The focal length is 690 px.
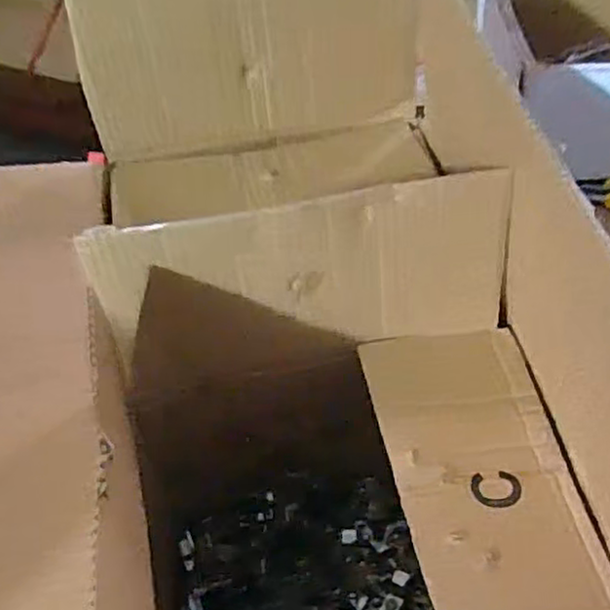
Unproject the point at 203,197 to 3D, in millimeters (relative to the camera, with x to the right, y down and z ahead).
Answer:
(-80, -79, 624)

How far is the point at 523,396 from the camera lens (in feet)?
1.532

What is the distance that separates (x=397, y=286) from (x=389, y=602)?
260 mm

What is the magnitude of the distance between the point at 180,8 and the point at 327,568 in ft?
1.479

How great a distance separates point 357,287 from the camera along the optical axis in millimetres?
469

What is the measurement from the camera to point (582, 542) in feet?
1.291

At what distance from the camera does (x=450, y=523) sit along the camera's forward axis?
1.264 ft

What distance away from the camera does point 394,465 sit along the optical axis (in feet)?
1.360

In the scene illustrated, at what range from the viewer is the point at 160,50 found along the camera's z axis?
0.607m

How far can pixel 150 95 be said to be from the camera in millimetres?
625

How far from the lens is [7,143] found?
209.0 cm

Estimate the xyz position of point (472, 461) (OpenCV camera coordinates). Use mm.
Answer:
(108, 102, 424)

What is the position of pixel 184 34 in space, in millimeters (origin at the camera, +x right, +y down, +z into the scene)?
(-86, -195, 605)

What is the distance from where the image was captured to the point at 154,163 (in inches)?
25.71
